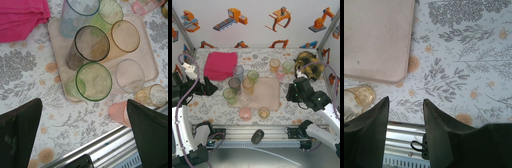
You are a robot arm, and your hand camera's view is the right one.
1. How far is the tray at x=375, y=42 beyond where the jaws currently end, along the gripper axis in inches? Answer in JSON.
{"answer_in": 7.8}
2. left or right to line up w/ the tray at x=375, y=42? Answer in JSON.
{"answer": "left"}
